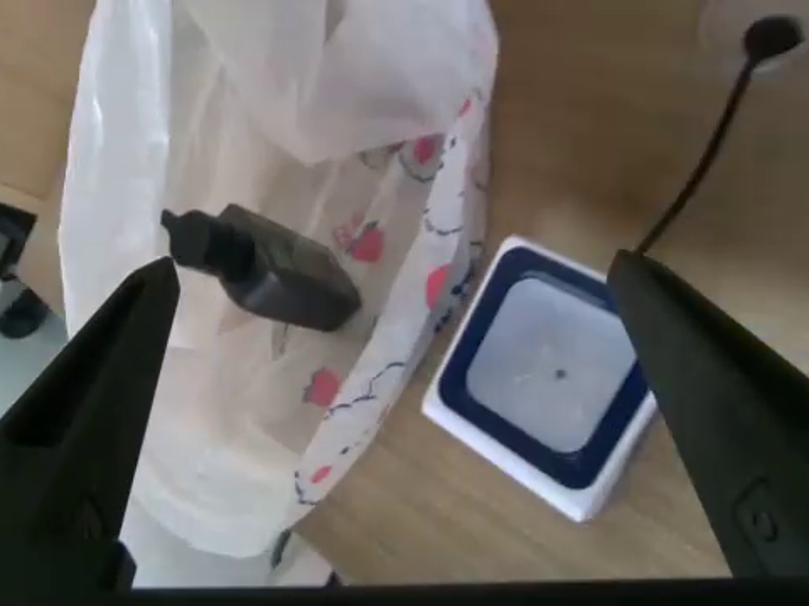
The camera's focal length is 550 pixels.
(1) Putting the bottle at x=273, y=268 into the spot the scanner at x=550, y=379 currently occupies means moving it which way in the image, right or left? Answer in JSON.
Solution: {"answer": "right"}
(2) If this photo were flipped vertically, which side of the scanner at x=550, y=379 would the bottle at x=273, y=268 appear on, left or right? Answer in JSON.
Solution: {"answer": "left"}
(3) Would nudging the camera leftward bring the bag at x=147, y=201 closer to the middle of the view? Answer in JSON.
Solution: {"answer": "yes"}
